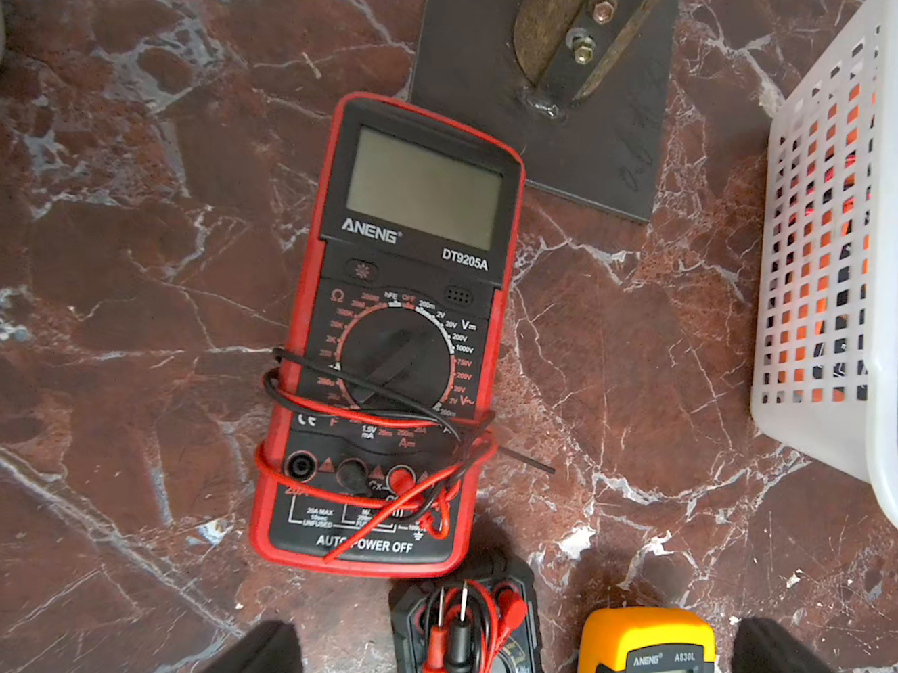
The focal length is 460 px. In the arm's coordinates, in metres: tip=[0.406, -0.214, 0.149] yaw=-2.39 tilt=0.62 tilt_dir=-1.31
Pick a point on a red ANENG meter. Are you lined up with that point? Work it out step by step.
Red ANENG meter: pixel (375, 450)
Going straight down, the gripper lands at: (442, 538)
Error right in the image ≈ -0.025 m
Error up in the image ≈ 0.032 m
Image right, in the arm's axes = (cos(yaw), sin(yaw)) = (cos(-2.39), sin(-2.39)) = (-0.731, -0.683)
Image up, in the arm's axes = (-sin(yaw), cos(yaw)) = (0.683, -0.731)
Move = error right × image right + error up × image up = -0.025 × (-0.731, -0.683) + 0.032 × (0.683, -0.731) = (0.040, -0.006) m
Goal = tip + move = (0.406, -0.214) + (0.040, -0.006) = (0.446, -0.220) m
Distance to move = √(0.040² + (-0.006)²) = 0.040 m
Lined up (within 0.02 m)? 0.040 ≥ 0.02, so no
